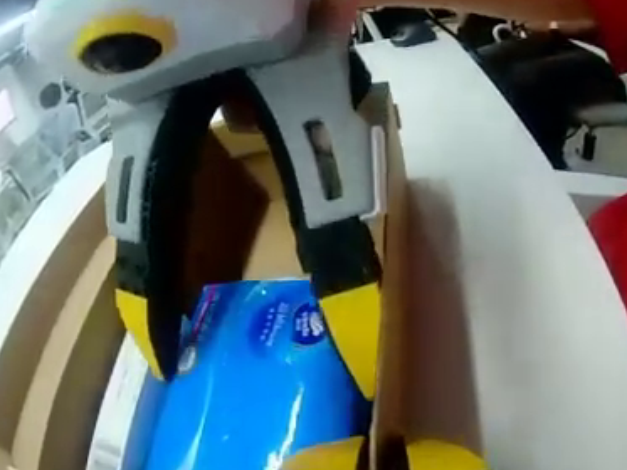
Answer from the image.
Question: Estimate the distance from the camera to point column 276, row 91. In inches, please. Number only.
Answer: 4.3

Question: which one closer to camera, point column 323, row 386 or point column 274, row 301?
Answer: point column 323, row 386

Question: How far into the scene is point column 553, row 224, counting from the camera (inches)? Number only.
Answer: 8.5

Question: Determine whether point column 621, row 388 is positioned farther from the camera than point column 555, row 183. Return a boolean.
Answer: False

